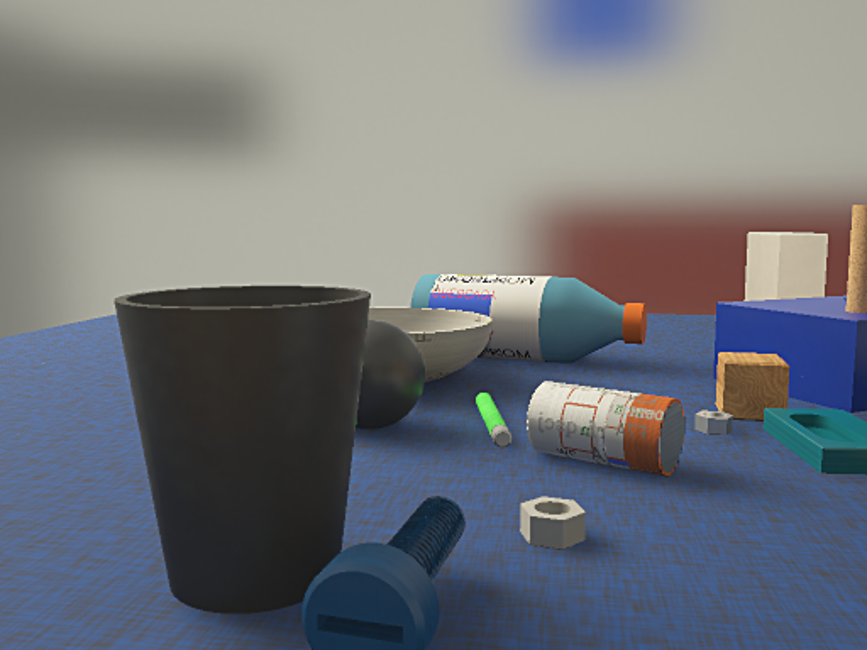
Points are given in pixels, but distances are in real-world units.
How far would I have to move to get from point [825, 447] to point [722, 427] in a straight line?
64mm.

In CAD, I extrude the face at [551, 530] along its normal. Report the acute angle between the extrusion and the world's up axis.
90 deg.

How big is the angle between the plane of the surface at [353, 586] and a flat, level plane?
90 deg.

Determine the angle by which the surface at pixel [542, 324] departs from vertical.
1 deg.

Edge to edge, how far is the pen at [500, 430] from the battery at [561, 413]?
14mm.

